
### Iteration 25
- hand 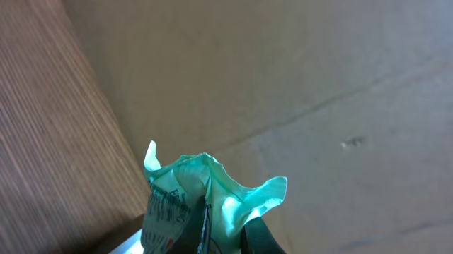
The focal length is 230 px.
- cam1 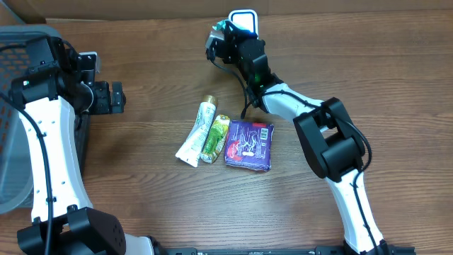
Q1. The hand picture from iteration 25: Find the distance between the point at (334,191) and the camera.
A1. 23.8cm

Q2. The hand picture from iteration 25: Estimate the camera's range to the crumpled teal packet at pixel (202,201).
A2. 8.7cm


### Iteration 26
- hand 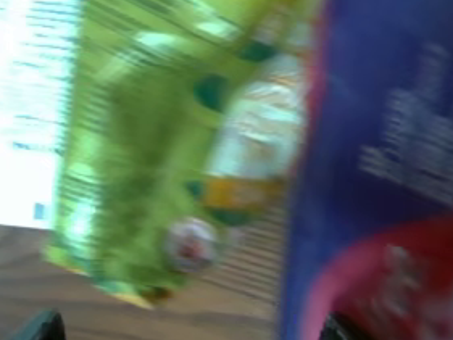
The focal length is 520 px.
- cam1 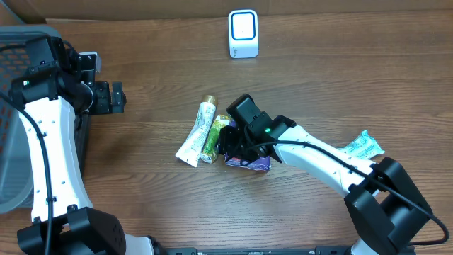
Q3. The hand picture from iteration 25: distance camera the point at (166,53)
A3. 26.7cm

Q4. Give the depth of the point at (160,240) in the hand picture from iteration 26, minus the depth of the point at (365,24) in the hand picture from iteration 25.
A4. -9.0cm

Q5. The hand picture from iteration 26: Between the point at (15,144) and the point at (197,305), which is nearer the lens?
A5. The point at (15,144)

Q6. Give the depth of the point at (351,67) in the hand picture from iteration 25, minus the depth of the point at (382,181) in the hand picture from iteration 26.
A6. 14.0cm

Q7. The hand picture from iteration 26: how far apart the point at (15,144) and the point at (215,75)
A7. 8.5cm

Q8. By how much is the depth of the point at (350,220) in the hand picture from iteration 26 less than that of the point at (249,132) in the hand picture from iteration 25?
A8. 16.6cm

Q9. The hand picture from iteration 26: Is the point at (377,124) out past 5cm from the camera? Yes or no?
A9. Yes

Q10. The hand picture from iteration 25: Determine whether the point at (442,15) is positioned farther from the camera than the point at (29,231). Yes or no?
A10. Yes

